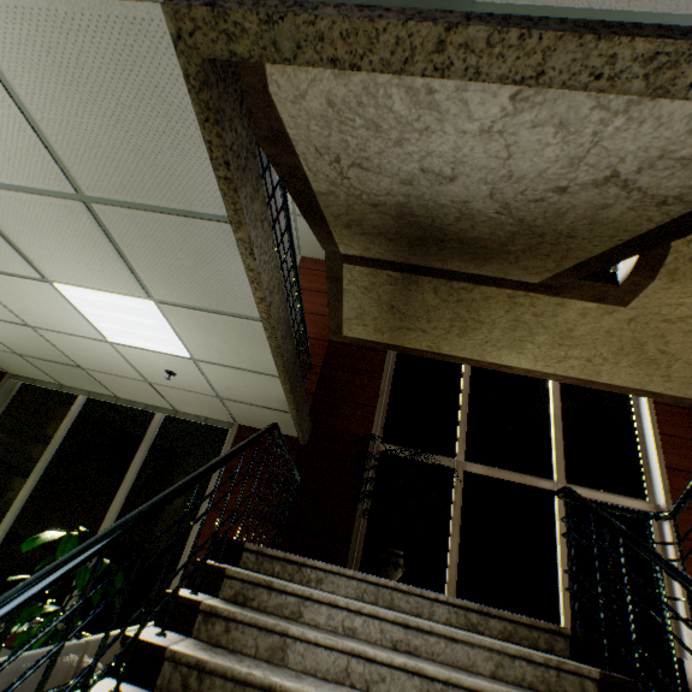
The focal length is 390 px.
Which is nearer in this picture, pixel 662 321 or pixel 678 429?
pixel 662 321

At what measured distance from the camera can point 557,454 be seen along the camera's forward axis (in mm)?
5677

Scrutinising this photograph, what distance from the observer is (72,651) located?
1.83m

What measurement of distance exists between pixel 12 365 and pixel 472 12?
23.7 feet

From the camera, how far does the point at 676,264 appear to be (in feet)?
13.3

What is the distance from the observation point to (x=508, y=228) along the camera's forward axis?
9.67 ft

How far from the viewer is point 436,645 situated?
7.41 ft

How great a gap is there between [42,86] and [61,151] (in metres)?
0.35

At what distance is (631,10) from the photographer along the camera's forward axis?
1.18 meters

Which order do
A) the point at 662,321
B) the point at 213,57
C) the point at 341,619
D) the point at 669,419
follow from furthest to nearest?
1. the point at 669,419
2. the point at 662,321
3. the point at 341,619
4. the point at 213,57

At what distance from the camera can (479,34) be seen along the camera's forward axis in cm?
123

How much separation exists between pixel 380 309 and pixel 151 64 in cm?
423

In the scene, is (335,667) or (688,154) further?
(335,667)

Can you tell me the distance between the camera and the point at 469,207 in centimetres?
270

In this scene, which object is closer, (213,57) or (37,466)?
(213,57)

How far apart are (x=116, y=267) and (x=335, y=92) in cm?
212

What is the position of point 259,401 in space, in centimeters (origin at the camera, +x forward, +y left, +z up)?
(468, 107, -68)

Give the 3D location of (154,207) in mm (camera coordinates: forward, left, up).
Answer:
(2280, 1146, 826)

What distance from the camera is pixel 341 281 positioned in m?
5.20

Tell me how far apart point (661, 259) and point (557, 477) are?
10.2ft

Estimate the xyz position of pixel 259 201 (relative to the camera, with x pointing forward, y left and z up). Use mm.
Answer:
(2220, 502, 831)

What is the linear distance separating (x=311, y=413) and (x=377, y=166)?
13.6 feet

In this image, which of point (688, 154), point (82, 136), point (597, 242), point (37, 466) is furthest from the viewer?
point (37, 466)
